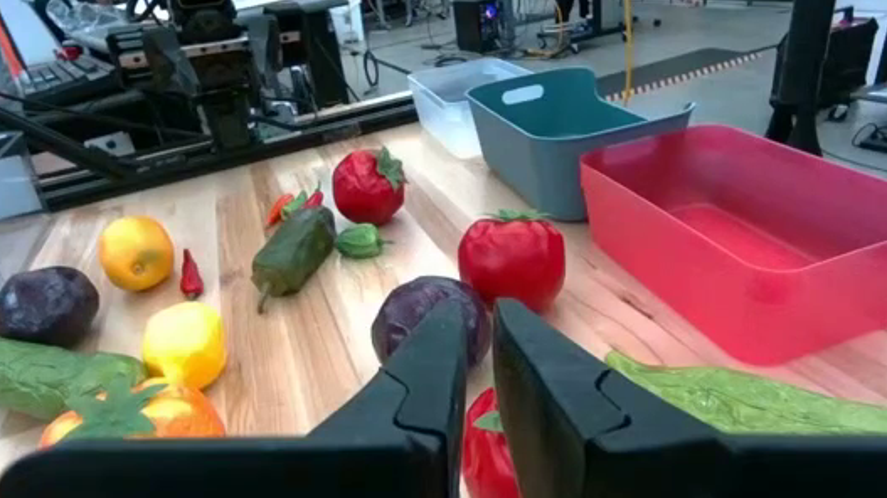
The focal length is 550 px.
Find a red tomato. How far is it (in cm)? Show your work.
Location: (510, 253)
Endpoints: (458, 251), (564, 266)
Size in pixels = √((564 − 458)² + (266 − 251)²) = 107 px
Real size ≈ 6.5 cm
Depth = focal length × real size / size in pixels = 550 × 6.5 / 107 = 33.4 cm
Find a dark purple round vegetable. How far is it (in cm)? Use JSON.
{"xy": [416, 295], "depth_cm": 29.9}
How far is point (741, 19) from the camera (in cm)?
461.0
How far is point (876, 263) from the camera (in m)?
0.264
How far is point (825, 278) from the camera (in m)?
0.258
